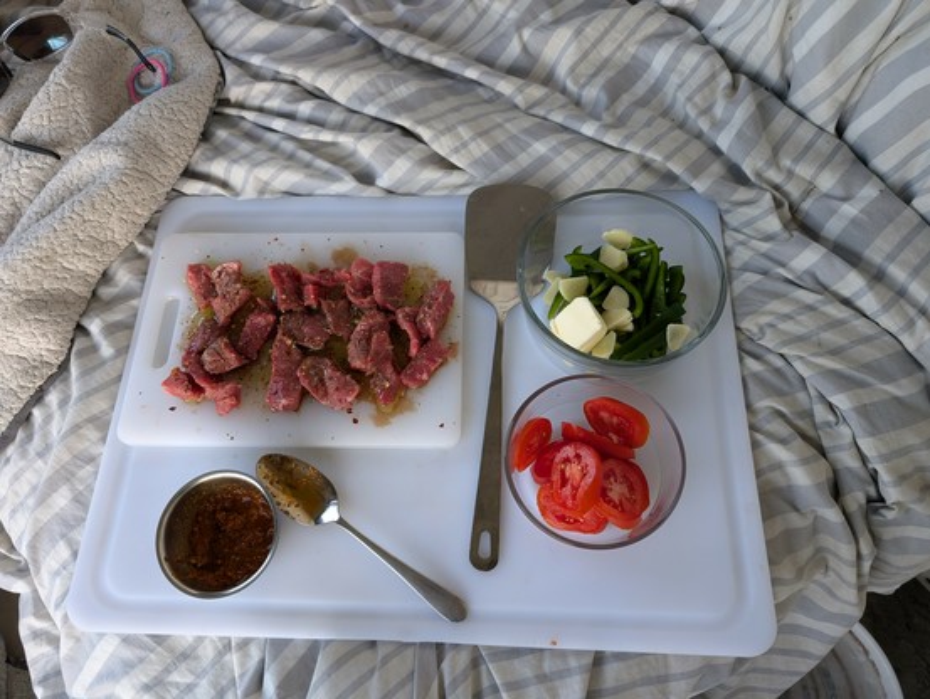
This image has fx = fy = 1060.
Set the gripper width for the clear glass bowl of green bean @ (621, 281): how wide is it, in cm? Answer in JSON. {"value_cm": 15.0}
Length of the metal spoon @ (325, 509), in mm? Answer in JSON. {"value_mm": 173}
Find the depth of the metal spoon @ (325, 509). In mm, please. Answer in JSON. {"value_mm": 710}
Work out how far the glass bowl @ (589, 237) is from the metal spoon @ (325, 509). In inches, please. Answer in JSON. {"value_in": 11.5}
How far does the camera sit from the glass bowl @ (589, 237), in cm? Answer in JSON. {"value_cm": 81.8}
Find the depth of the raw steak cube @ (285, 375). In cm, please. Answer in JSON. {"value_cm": 74.8}
